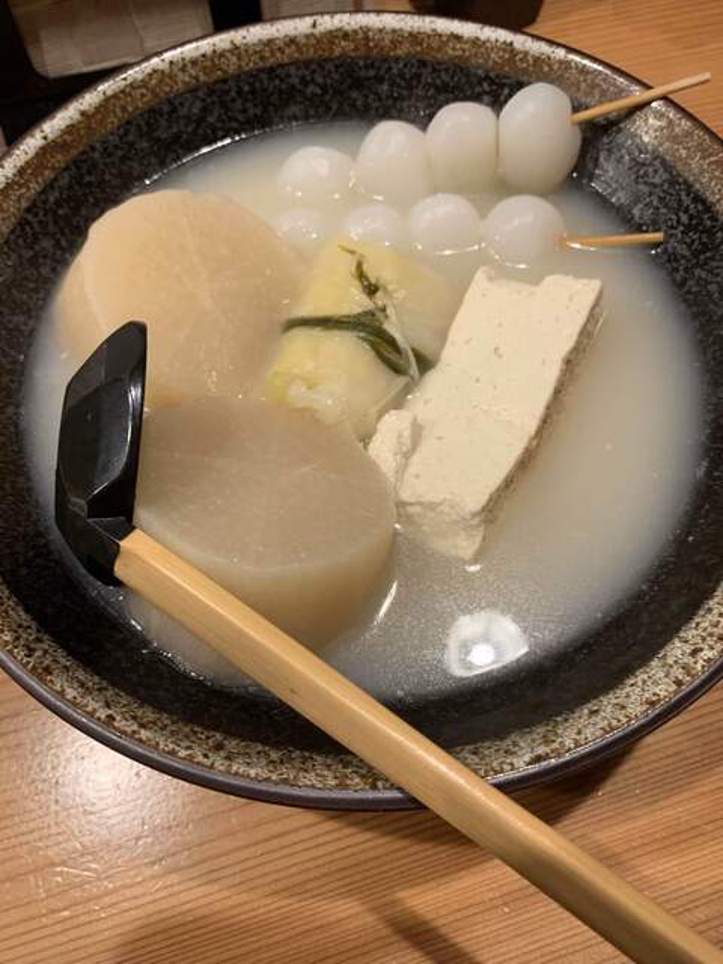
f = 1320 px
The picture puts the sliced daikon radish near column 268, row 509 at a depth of 31.2 cm.
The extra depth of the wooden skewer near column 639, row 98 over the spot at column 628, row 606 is 5.7 cm.
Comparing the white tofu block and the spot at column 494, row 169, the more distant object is the spot at column 494, row 169.
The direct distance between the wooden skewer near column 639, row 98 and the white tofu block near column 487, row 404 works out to 10.9 cm.
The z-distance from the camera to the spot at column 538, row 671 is 31.9 cm.
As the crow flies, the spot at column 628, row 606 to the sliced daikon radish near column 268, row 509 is 9.2 cm.
